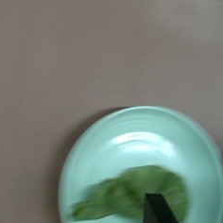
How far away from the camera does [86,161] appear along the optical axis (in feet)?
1.43

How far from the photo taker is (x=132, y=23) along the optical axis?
1.528 ft

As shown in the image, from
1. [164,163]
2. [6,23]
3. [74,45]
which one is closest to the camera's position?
[6,23]

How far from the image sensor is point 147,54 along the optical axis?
0.47m

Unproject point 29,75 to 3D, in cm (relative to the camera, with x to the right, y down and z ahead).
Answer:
(-9.6, -4.3, 42.1)

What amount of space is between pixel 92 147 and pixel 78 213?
0.07 meters

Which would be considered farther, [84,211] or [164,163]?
[164,163]

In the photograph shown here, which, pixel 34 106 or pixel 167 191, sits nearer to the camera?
pixel 34 106

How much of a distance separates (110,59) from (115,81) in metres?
0.03

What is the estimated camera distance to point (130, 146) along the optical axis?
0.46 m

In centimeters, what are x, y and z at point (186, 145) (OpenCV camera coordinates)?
(9.0, 4.0, 47.1)

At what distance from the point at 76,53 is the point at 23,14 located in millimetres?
79

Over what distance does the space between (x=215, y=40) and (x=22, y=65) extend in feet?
0.85

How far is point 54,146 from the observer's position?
0.43 meters

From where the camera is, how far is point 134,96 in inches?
18.27

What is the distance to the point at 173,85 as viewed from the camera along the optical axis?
48.1 centimetres

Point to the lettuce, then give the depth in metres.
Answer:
[132,191], 0.440 metres

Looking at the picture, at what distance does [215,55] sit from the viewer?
1.649 feet
